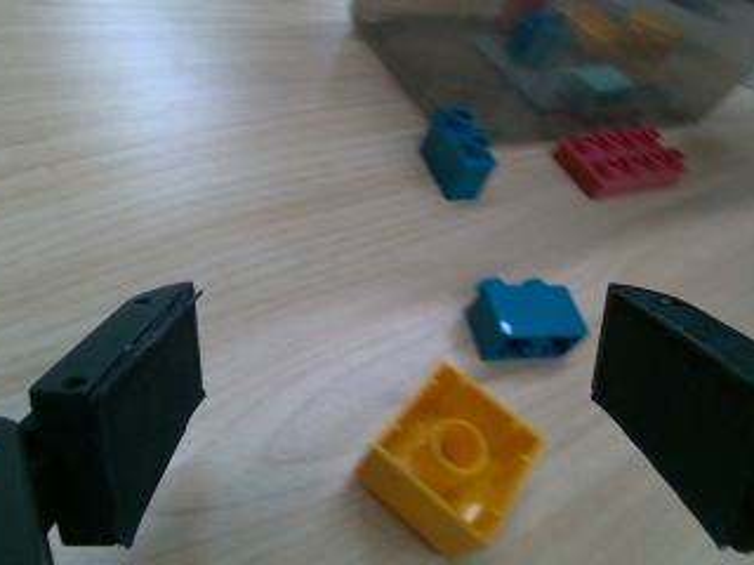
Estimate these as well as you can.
Camera-to-blue brick at (458, 158) range?

Seen from the camera, the blue brick at (458, 158) lies at a depth of 0.196 metres.

How wide does the blue brick at (458, 158) measure?

The width across the blue brick at (458, 158) works out to 0.026 metres.

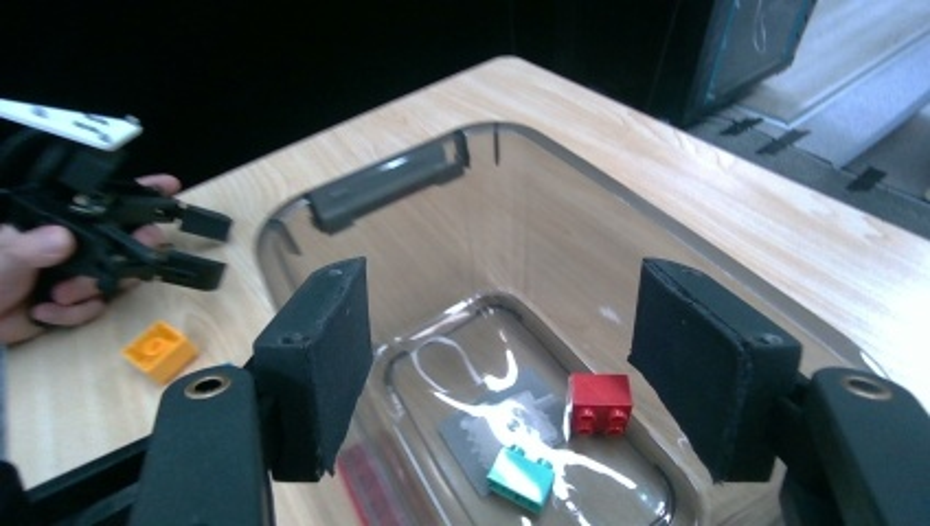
Camera-to-small teal brick at (520, 478) range?

Seen from the camera, the small teal brick at (520, 478) lies at a depth of 0.246 metres.

How wide does the small teal brick at (520, 478) measure?

The width across the small teal brick at (520, 478) works out to 0.021 metres.

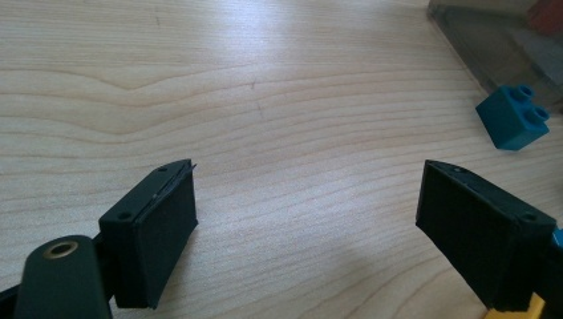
Camera-to-blue brick at (513, 117) range?

Seen from the camera, the blue brick at (513, 117) lies at a depth of 0.155 metres.

